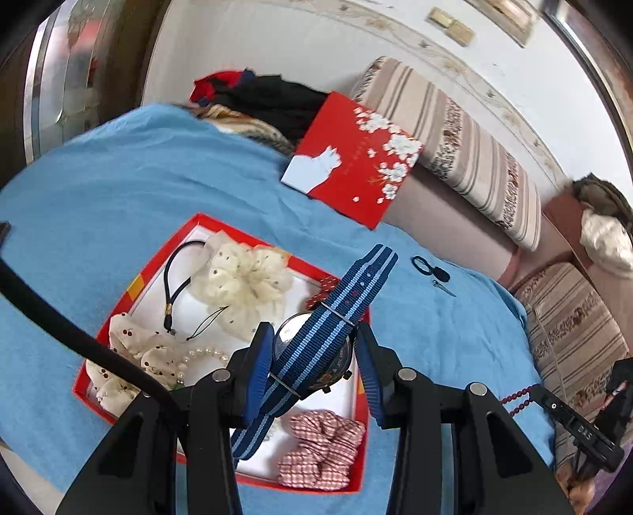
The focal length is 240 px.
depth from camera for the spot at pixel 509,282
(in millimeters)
684mm
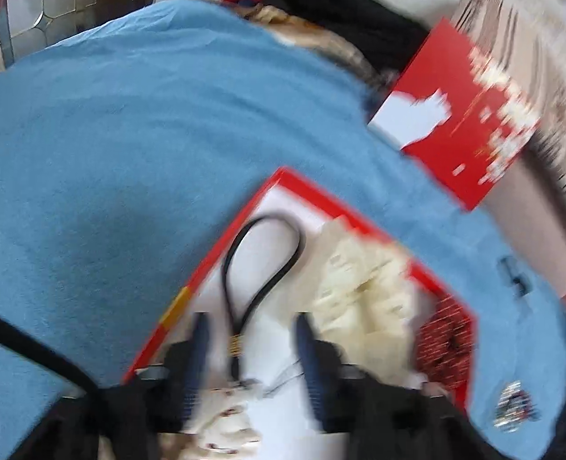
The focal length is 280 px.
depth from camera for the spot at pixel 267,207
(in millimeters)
213mm
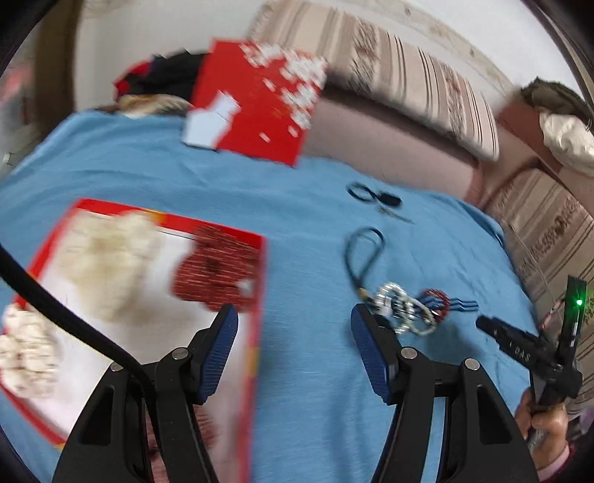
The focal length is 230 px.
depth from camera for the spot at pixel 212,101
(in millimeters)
345mm
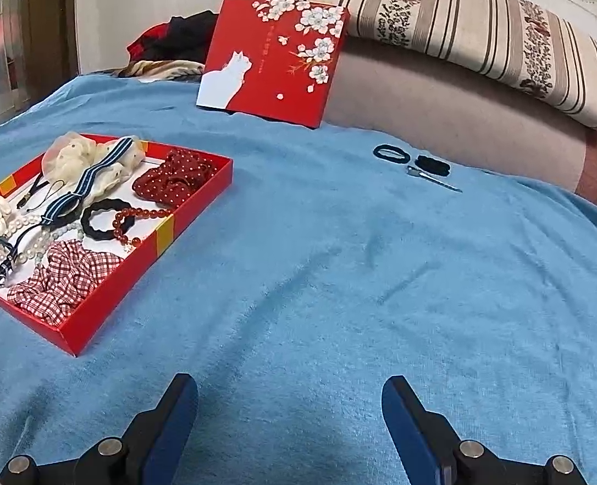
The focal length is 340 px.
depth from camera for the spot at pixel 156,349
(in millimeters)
198mm
